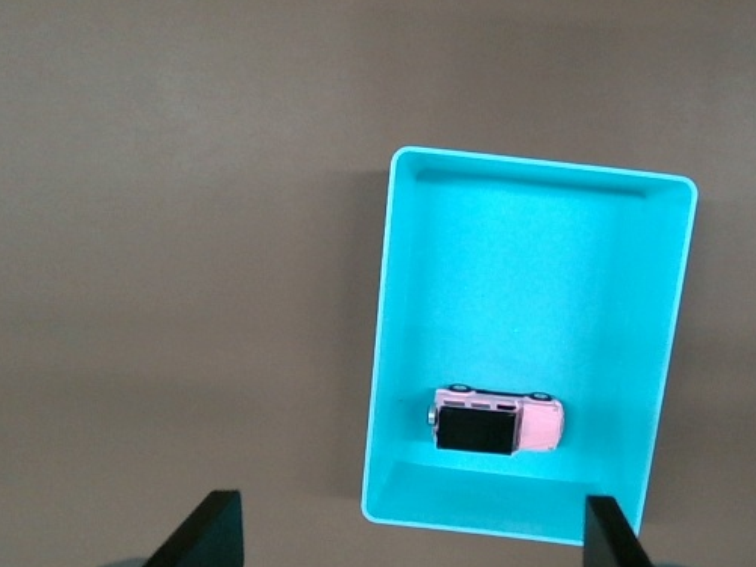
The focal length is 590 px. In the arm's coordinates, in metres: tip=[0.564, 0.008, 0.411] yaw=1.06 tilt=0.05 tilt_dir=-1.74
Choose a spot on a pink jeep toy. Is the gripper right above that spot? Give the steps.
Pink jeep toy: at (485, 421)
Where the gripper would land: (460, 299)
Gap right in the image ≈ 0.023 m
Gap up in the image ≈ -0.106 m
Image right, in the arm's axes = (cos(yaw), sin(yaw)) = (cos(1.06), sin(1.06)) = (0.489, 0.872)
Image up, in the arm's axes = (-sin(yaw), cos(yaw)) = (-0.872, 0.489)
Move = gap right × image right + gap up × image up = 0.023 × (0.489, 0.872) + (-0.106) × (-0.872, 0.489) = (0.104, -0.032) m
New position = tip + move = (0.564, 0.008) + (0.104, -0.032) = (0.668, -0.024) m
Distance to move = √(0.104² + (-0.032)²) = 0.109 m
Lined up (within 0.02 m)? 0.109 ≥ 0.02, so no
